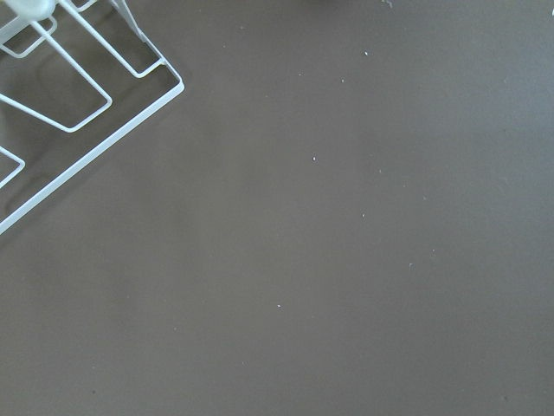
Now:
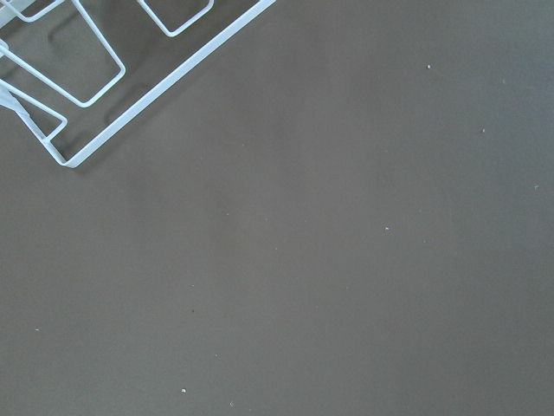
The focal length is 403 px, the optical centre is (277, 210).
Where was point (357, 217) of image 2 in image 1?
[251, 296]
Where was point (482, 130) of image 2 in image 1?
[362, 214]
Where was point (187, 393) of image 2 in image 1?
out of view
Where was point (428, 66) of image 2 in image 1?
[314, 157]
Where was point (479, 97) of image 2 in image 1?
[359, 185]
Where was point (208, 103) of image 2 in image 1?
[109, 192]
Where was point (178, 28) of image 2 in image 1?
[78, 123]
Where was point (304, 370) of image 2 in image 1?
out of view
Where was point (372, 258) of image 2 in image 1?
[266, 335]
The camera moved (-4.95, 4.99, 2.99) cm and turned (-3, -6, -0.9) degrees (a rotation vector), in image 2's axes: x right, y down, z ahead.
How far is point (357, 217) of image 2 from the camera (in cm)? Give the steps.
Same point in image 1: (251, 296)
Lens distortion: small
Without the rotation = (251, 296) rotated by (3, 6, 0.9) degrees = (292, 274)
Shift in x = 292 − 357 = -65 px
Pixels from centre = 292 − 277 = 15 px
Depth = (focal length × move right − pixels from centre × move ahead) / shift = (403 × (-4.95) − 15 × 2.99) / (-65) = (-1994.85 − 44.85) / (-65) = -2039.7 / (-65) = 31.4 cm
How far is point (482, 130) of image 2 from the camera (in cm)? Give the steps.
Same point in image 1: (362, 214)
Lens distortion: small
Without the rotation = (362, 214) rotated by (3, 6, 0.9) degrees = (407, 194)
Shift in x = 407 − 482 = -75 px
Pixels from centre = 407 − 277 = 130 px
Depth = (focal length × move right − pixels from centre × move ahead) / shift = (403 × (-4.95) − 130 × 2.99) / (-75) = (-1994.85 − 388.7) / (-75) = -2383.55 / (-75) = 31.8 cm
